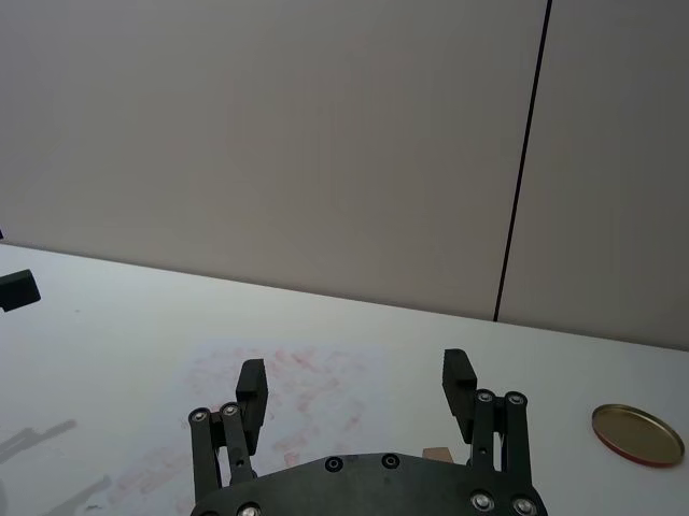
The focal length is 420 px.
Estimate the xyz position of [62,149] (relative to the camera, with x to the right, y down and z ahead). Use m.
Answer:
(-0.413, -0.157, 0.609)

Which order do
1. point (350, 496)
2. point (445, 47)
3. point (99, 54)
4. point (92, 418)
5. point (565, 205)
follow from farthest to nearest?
1. point (99, 54)
2. point (565, 205)
3. point (445, 47)
4. point (92, 418)
5. point (350, 496)

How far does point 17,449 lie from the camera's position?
0.321 m

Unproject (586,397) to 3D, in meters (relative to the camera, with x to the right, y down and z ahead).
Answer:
(0.231, 0.134, 0.404)

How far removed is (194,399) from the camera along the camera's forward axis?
1.234 feet

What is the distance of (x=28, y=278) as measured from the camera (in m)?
0.251

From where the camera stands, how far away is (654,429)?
366 mm

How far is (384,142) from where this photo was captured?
1.669 ft

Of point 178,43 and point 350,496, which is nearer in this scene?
point 350,496

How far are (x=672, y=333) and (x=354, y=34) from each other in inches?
19.99

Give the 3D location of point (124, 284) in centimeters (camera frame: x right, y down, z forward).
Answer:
(-30.6, 3.6, 57.8)

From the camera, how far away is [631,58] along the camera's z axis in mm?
414

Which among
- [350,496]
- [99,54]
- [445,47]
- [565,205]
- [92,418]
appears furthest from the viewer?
[99,54]

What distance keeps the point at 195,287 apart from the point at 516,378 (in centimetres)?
41.9

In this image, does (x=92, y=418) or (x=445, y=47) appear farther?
(x=445, y=47)

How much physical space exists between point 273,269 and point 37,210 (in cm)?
39.6

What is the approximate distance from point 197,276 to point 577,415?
499 millimetres

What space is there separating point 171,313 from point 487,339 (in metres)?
0.376

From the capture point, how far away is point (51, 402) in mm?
366

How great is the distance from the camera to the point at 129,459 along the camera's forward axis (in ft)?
1.037

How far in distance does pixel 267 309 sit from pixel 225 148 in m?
0.218

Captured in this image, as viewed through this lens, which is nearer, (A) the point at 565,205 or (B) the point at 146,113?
(A) the point at 565,205

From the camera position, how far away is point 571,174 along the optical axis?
47.7 centimetres
